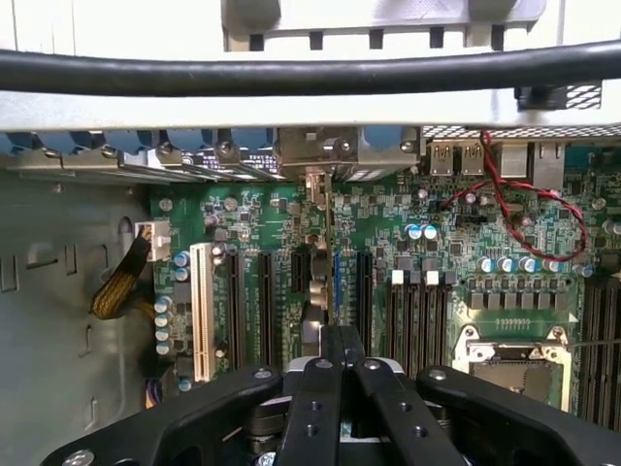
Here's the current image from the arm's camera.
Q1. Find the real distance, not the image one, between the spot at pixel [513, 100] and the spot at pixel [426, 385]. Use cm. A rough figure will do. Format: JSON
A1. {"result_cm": 8}

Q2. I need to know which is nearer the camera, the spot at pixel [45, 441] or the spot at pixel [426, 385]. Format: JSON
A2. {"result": "spot at pixel [426, 385]"}

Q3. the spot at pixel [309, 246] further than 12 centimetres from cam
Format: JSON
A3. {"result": true}

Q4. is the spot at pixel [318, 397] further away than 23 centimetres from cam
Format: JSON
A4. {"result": false}

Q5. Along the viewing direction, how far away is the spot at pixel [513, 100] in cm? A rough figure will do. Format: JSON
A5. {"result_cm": 9}

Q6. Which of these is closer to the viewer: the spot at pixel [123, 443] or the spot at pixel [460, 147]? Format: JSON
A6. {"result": "spot at pixel [123, 443]"}

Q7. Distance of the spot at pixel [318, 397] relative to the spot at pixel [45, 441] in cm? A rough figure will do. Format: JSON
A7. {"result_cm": 14}

